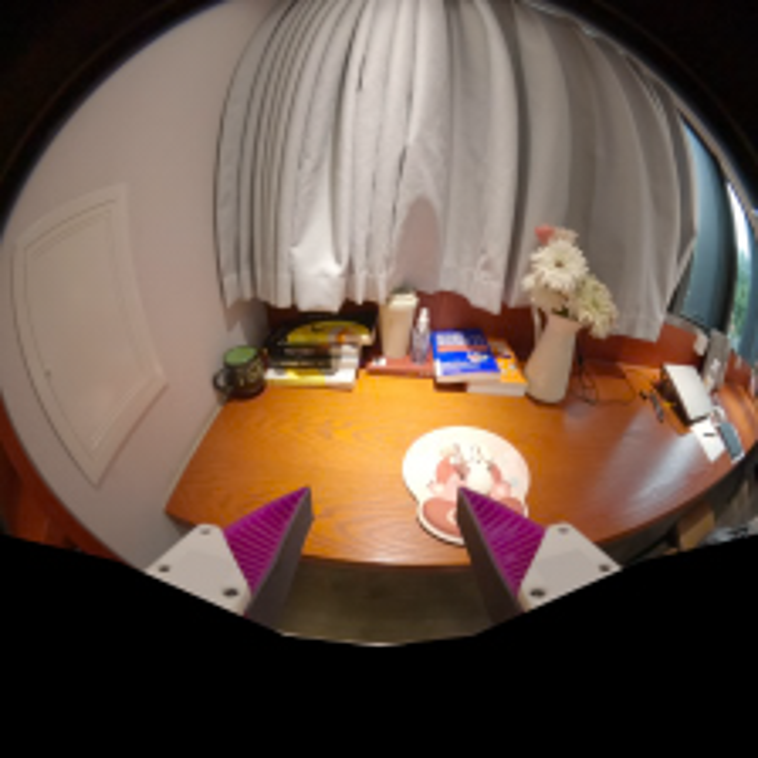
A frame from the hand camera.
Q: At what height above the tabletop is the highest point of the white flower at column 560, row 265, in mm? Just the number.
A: 363
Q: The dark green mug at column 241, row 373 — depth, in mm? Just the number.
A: 587
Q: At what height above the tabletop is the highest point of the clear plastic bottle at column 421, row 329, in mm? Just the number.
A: 145
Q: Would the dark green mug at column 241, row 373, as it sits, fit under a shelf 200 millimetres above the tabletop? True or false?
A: true
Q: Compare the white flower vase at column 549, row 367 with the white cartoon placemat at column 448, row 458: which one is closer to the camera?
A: white cartoon placemat
